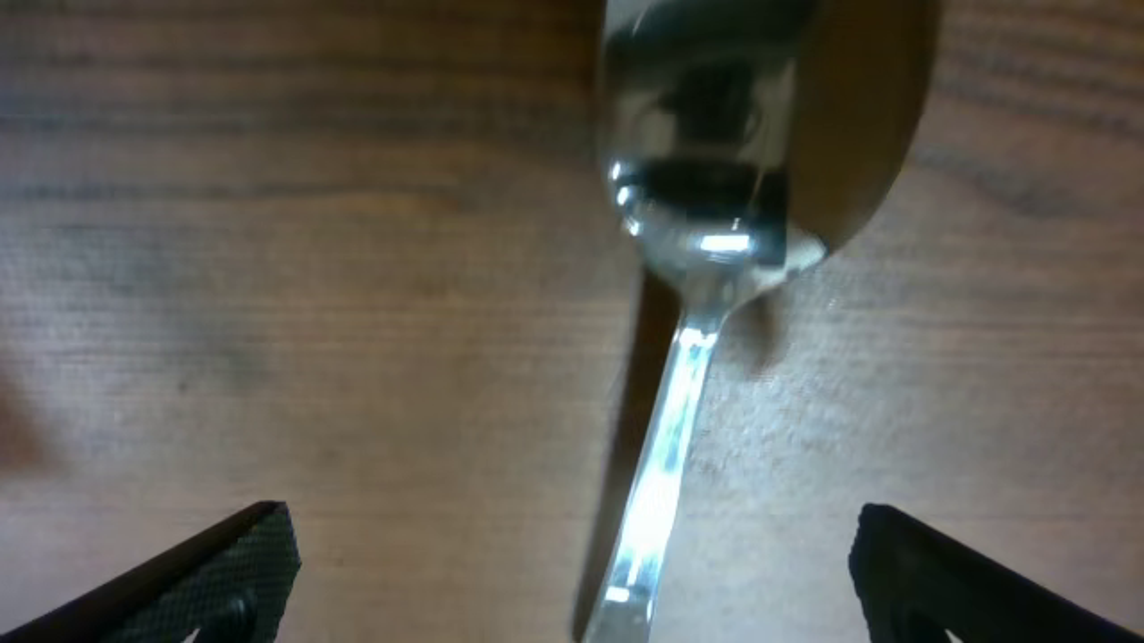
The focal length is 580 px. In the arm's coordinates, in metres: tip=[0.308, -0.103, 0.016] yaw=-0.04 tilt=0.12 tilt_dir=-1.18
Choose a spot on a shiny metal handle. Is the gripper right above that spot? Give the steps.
Shiny metal handle: pixel (626, 601)
Going straight down, the gripper lands at: (560, 426)
Gap right in the image ≈ 0.016 m
Gap up in the image ≈ -0.055 m
Image right, in the arm's axes = (cos(yaw), sin(yaw)) = (cos(-0.04), sin(-0.04)) = (0.999, -0.040)
Image up, in the arm's axes = (-sin(yaw), cos(yaw)) = (0.040, 0.999)
Move = gap right × image right + gap up × image up = 0.016 × (0.999, -0.040) + (-0.055) × (0.040, 0.999) = (0.014, -0.056) m
Goal = tip + move = (0.308, -0.103) + (0.014, -0.056) = (0.322, -0.159) m
Distance to move = √(0.014² + (-0.056)²) = 0.058 m
Lined up (within 0.02 m)? 0.058 ≥ 0.02, so no
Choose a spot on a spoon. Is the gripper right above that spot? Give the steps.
Spoon: pixel (764, 90)
Going straight down, the gripper lands at: (560, 426)
Gap right in the image ≈ 0.028 m
Gap up in the image ≈ 0.064 m
Image right, in the arm's axes = (cos(yaw), sin(yaw)) = (cos(-0.04), sin(-0.04)) = (0.999, -0.040)
Image up, in the arm's axes = (-sin(yaw), cos(yaw)) = (0.040, 0.999)
Move = gap right × image right + gap up × image up = 0.028 × (0.999, -0.040) + 0.064 × (0.040, 0.999) = (0.031, 0.063) m
Goal = tip + move = (0.308, -0.103) + (0.031, 0.063) = (0.339, -0.040) m
Distance to move = √(0.031² + 0.063²) = 0.070 m
Lined up (within 0.02 m)? 0.070 ≥ 0.02, so no
